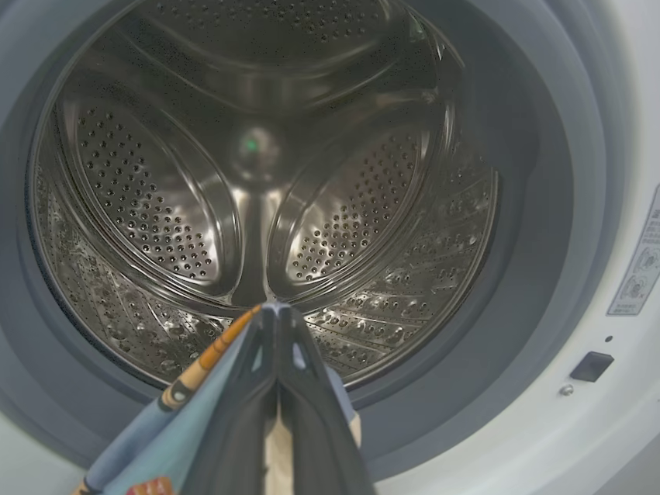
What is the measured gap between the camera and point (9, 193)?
0.15 m

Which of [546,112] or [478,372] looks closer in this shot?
[546,112]

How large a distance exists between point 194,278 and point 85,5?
470 mm

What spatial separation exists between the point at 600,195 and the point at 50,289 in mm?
319

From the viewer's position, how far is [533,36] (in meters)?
0.16

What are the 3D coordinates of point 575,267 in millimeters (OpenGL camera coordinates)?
(136, -11, -229)

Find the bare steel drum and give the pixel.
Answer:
[257,175]

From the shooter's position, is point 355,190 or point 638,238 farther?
point 355,190

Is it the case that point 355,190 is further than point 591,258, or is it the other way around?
point 355,190

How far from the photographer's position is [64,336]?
22.1 cm

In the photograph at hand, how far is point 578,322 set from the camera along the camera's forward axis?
0.25 meters

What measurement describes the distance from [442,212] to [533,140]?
31.6cm

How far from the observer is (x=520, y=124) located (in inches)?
8.03

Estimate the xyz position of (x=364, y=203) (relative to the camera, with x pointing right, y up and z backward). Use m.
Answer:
(0.050, 0.064, -0.576)

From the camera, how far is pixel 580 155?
7.92 inches

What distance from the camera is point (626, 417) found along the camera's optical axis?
12.14 inches

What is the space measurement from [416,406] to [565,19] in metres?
0.25

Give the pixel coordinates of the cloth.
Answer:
(157, 445)

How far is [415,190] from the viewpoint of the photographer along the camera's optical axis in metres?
0.57
